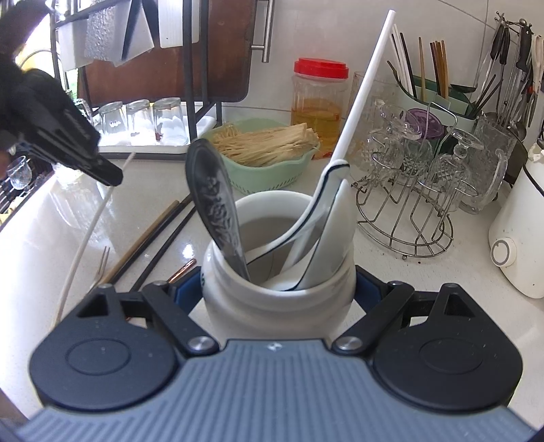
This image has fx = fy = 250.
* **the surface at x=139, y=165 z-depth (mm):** 390
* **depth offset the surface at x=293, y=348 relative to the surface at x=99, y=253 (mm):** -188
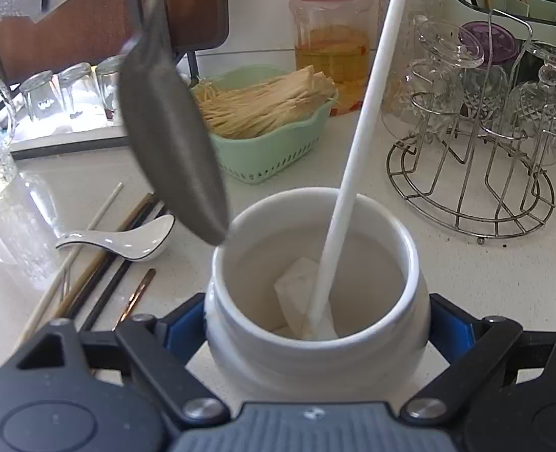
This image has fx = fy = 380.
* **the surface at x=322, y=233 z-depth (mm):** 136
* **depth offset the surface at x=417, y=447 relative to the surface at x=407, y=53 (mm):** -329
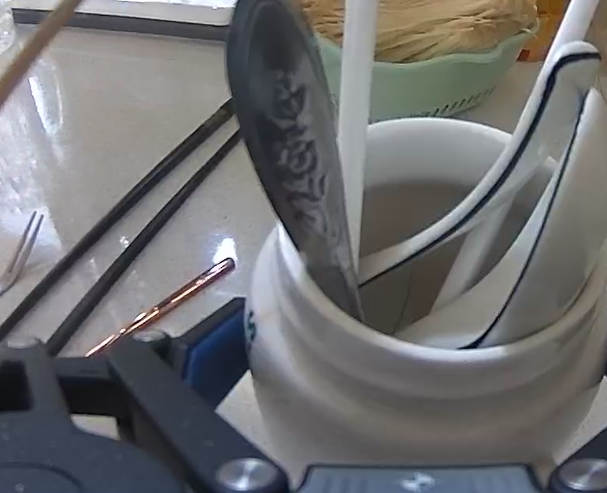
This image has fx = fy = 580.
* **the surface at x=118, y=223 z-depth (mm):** 295
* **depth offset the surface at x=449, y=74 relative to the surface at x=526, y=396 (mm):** 199
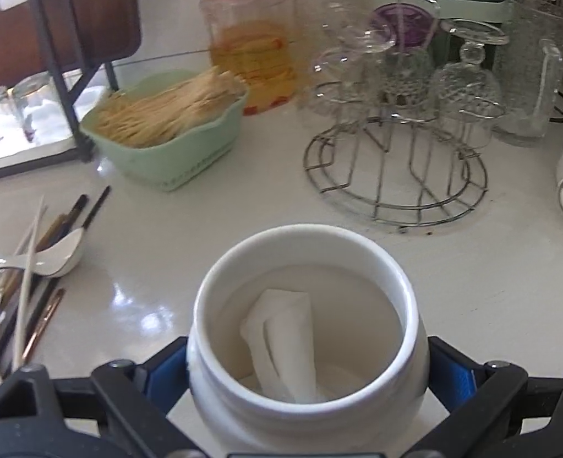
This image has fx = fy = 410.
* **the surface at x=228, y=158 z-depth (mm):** 397
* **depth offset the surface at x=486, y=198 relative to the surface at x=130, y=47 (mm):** -80
